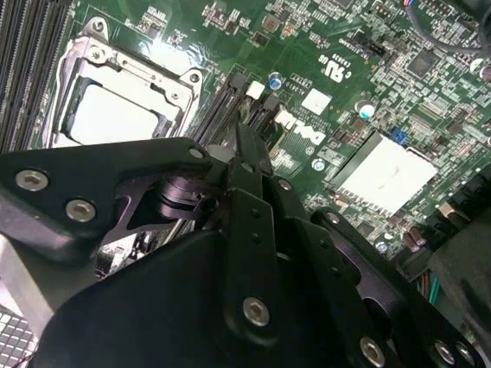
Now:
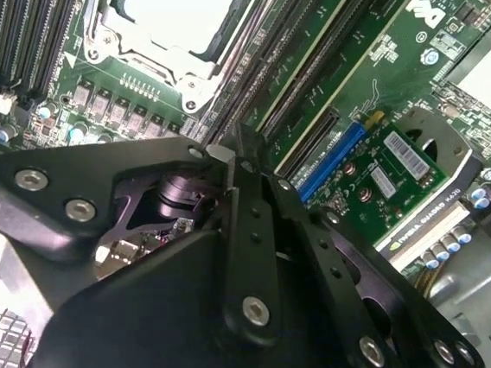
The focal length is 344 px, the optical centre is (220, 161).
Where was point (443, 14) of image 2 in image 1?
[324, 135]
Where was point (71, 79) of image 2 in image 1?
hidden
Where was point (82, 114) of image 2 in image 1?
hidden
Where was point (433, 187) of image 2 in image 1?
hidden
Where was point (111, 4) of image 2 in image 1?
[61, 130]
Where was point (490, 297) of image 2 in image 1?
hidden
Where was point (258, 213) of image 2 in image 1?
on the gripper
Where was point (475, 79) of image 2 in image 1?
[353, 184]
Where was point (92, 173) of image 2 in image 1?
on the gripper
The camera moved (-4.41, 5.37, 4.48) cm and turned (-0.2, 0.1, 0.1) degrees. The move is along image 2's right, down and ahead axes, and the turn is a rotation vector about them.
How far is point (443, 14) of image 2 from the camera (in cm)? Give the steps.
Match in image 1: (324, 135)
Lens distortion: small
Corrected for the turn = (324, 135) rotated by (0.2, -0.1, -0.1) degrees = (323, 134)
Disparity in x = 323 - 443 = -120 px
Pixels from centre = 323 - 220 = 103 px
Depth = (focal length · move right - pixels from centre · move ahead) / disparity = (344 · (-4.41) - 103 · 4.48) / (-120) = (-1517.04 - 461.44) / (-120) = -1978.48 / (-120) = 16.5 cm
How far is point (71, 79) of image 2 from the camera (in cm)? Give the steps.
Match in image 1: hidden, so can't triangulate
Estimated depth ≈ 18.2 cm
